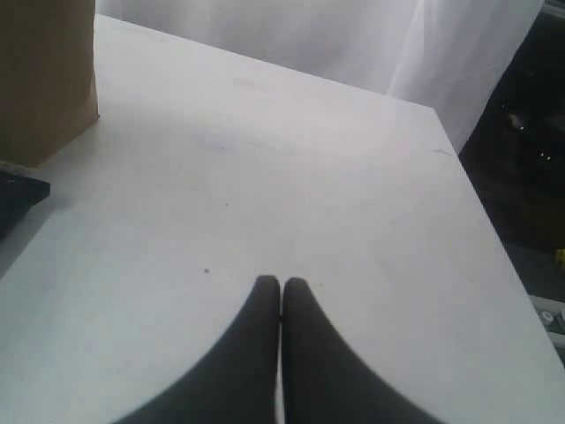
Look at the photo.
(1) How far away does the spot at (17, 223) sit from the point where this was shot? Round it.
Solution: I'd estimate 13 in.
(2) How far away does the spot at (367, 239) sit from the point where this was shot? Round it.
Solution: I'd estimate 16 in.
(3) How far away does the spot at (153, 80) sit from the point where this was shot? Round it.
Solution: I'd estimate 23 in.
